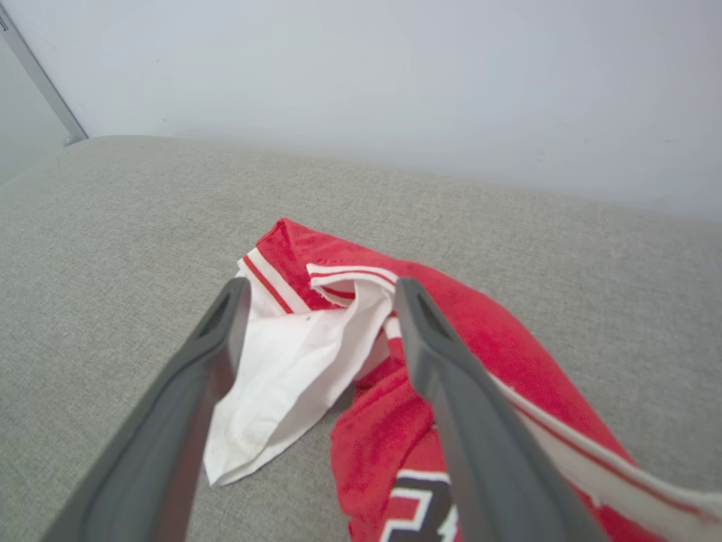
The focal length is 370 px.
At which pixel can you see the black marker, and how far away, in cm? Black marker not found.
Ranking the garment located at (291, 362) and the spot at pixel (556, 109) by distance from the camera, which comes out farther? The spot at pixel (556, 109).
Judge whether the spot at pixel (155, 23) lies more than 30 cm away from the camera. Yes.
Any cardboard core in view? No.
